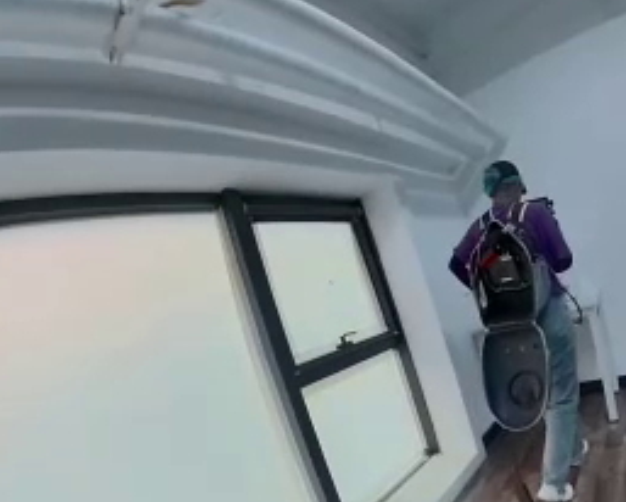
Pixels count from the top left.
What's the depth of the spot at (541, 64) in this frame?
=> Around 2.33 meters
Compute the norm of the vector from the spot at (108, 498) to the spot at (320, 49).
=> Around 1.75 meters
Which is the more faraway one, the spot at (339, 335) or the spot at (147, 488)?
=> The spot at (339, 335)
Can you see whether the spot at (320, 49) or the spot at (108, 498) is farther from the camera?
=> The spot at (320, 49)
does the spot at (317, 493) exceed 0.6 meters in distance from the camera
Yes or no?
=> Yes
